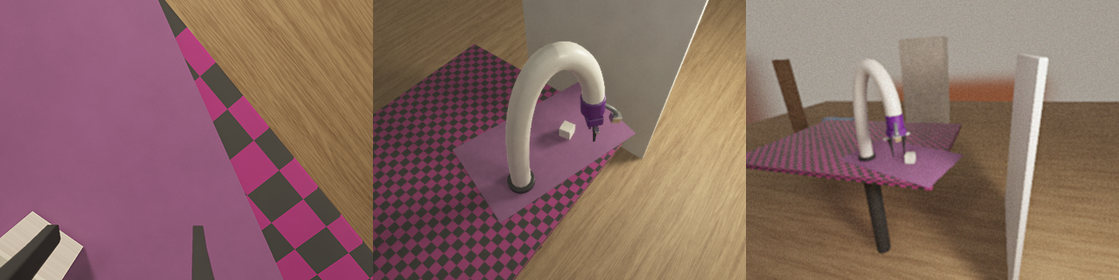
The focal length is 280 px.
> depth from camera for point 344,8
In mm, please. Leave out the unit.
762
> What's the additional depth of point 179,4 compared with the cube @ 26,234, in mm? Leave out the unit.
591
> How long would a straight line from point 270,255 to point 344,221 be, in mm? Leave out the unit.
57
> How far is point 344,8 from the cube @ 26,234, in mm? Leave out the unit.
898
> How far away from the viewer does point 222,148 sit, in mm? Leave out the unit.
185
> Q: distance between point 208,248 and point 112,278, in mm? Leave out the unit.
75
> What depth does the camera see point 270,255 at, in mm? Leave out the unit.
201
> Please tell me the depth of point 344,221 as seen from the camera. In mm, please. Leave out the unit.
196
